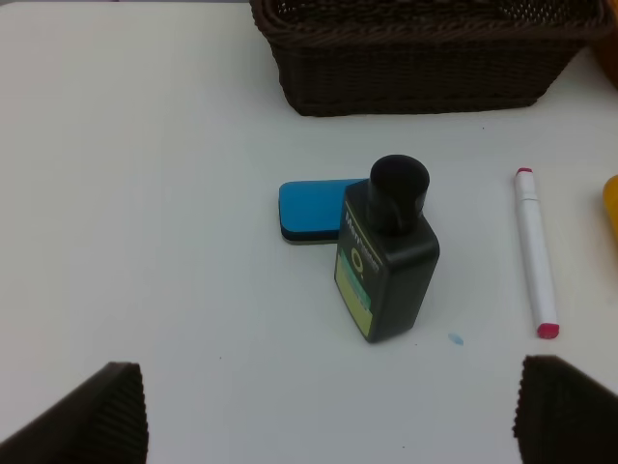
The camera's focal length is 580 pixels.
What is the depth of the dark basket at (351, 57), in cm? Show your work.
Actual size ≈ 24.6 cm
Edges: (275, 58), (571, 58)
Size in the image = 571 - 275 = 296 px
Depth = focal length × actual size / size in the image = 580 × 24.6 / 296 = 48.2 cm
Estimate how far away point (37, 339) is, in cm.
38.9
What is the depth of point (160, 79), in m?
0.540
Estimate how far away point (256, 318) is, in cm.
40.7
